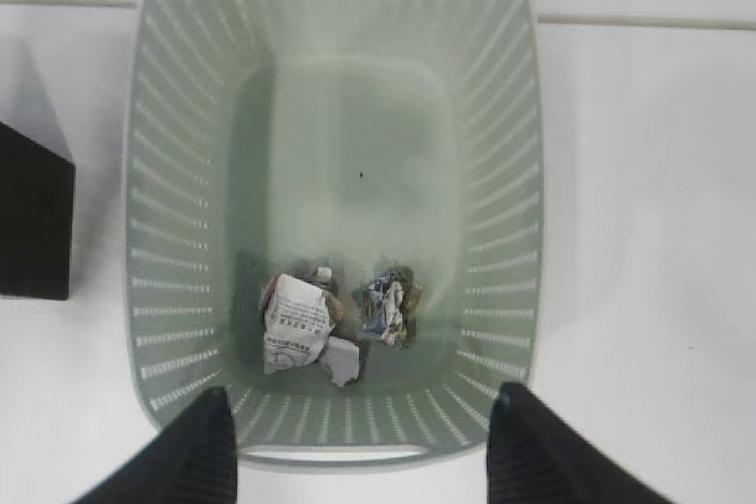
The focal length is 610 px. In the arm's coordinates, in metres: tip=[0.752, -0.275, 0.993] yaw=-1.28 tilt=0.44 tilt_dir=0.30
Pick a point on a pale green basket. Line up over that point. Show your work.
Pale green basket: pixel (353, 135)
Going straight down, the gripper lands at: (353, 329)
Error right in the image ≈ 0.000 m
Error up in the image ≈ 0.102 m
Image right, in the arm's axes = (cos(yaw), sin(yaw)) = (cos(-1.28), sin(-1.28)) = (0.287, -0.958)
Image up, in the arm's axes = (-sin(yaw), cos(yaw)) = (0.958, 0.287)
Move = error right × image right + error up × image up = 0.000 × (0.287, -0.958) + 0.102 × (0.958, 0.287) = (0.098, 0.029) m
New position = tip + move = (0.752, -0.275) + (0.098, 0.029) = (0.850, -0.246) m
Length of the move = √(0.098² + 0.029²) = 0.102 m
Already lined up (within 0.02 m)? 0.102 ≥ 0.02, so no
